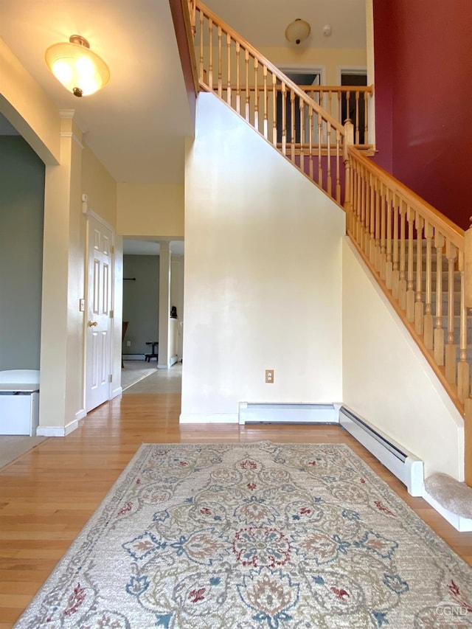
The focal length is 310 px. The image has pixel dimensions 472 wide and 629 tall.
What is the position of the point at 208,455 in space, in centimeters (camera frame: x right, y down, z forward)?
(-19, 95, 211)

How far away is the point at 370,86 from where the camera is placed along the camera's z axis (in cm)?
399

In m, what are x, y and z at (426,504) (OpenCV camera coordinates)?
(0.95, 0.94, 1.55)

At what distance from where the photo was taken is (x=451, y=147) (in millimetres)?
2951

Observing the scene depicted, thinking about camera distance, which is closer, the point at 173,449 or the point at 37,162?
the point at 173,449

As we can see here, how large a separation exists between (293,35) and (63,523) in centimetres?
632

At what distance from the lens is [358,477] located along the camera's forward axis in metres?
1.80

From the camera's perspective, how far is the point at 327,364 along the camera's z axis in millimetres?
2908

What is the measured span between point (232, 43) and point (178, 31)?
4249 millimetres

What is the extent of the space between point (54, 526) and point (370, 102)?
5227mm

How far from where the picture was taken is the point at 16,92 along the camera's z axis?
2.02m

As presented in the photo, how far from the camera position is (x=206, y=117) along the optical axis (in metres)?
2.91

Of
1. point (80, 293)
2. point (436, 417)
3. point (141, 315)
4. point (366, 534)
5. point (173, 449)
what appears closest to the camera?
point (366, 534)

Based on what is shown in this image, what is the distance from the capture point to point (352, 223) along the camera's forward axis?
2848mm

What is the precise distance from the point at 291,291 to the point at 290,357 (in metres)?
0.61

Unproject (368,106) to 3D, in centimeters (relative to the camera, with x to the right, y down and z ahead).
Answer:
(174, -274, 409)

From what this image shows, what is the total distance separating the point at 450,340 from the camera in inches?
63.6

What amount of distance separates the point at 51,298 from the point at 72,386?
76cm

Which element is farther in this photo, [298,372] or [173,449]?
[298,372]

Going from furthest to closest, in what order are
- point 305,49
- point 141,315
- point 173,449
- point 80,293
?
point 141,315 > point 305,49 > point 80,293 > point 173,449

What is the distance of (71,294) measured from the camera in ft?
8.63

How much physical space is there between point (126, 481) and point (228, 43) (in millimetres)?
3641

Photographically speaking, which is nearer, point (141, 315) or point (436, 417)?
point (436, 417)
